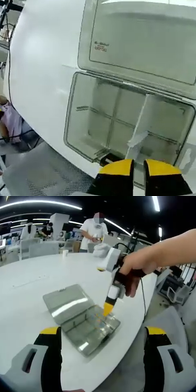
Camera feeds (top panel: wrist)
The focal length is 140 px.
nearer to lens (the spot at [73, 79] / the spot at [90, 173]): spot at [73, 79]
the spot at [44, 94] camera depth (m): 0.34
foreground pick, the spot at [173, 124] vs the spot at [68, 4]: spot at [173, 124]
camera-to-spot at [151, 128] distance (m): 0.18
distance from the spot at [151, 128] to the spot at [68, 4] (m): 0.34
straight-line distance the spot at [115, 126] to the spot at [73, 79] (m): 0.09
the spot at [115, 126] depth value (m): 0.21
